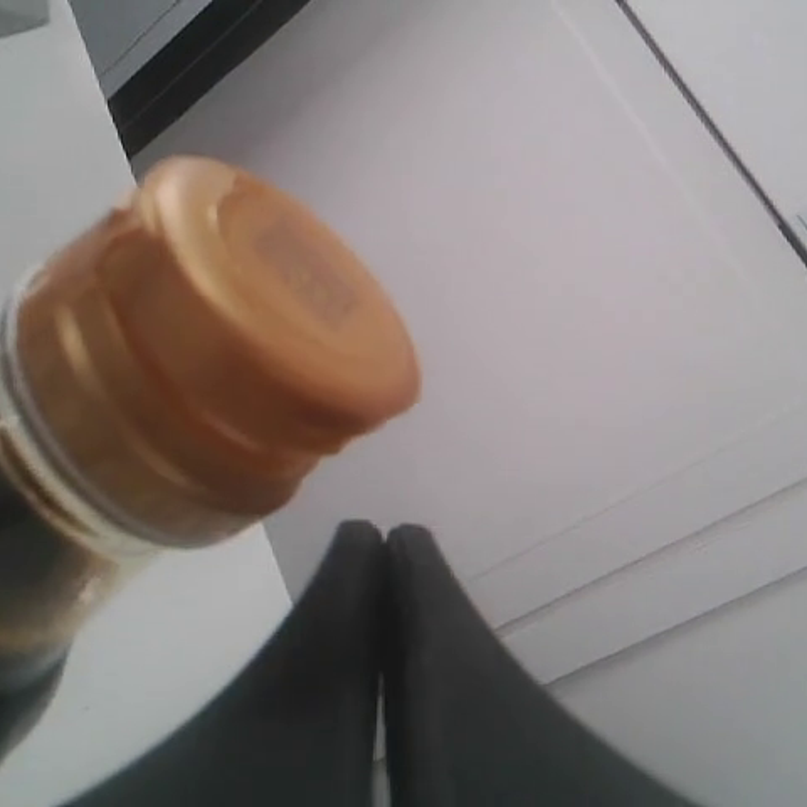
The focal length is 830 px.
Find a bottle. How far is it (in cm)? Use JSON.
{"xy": [205, 345], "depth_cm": 8.7}
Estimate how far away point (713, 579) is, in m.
0.786
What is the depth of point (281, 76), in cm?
120.2
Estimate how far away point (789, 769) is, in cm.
72.6
